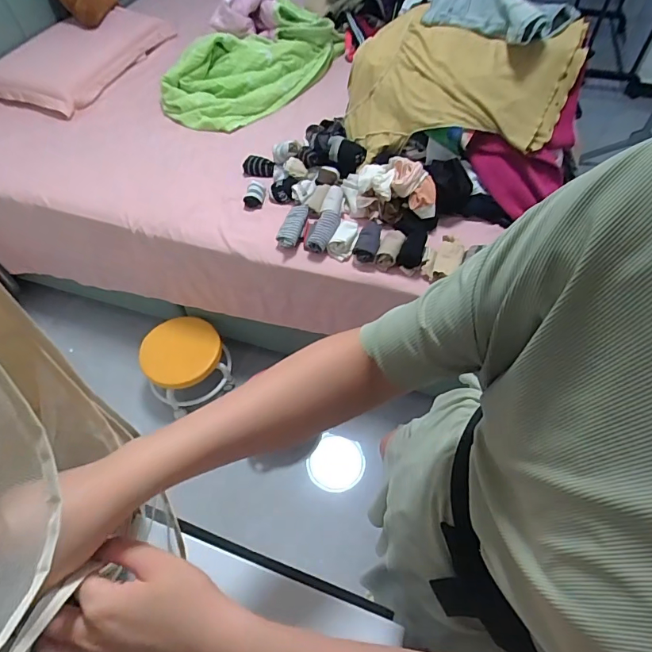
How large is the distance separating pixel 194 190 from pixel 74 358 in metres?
0.916

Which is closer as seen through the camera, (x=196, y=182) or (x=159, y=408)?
(x=196, y=182)

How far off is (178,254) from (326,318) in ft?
1.504

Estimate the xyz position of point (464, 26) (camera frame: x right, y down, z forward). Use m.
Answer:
(0.367, -0.794, 1.173)

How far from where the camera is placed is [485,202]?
3.966ft

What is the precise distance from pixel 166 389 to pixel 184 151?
79.6 cm

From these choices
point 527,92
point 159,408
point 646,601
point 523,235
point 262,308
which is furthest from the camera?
point 159,408

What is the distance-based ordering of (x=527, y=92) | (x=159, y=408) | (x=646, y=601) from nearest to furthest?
(x=646, y=601)
(x=527, y=92)
(x=159, y=408)

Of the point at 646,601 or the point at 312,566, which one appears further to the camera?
the point at 312,566

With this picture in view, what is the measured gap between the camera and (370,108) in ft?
4.006

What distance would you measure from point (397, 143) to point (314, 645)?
1184mm

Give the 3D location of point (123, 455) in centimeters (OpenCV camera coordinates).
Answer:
(-13.6, 8.7, 29.8)

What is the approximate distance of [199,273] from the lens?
1286 millimetres

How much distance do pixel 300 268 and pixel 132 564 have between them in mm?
944

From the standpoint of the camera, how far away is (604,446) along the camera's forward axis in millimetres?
243

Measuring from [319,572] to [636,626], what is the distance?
3.616ft

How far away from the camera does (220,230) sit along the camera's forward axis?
3.978 feet

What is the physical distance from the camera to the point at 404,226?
116.7 cm

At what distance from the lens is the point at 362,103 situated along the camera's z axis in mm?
1230

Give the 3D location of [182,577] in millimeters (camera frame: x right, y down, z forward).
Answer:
(-92, 162, 287)

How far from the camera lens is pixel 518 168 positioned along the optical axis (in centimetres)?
114.3

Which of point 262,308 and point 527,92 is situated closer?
point 527,92

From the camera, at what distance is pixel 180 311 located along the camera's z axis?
5.237 ft
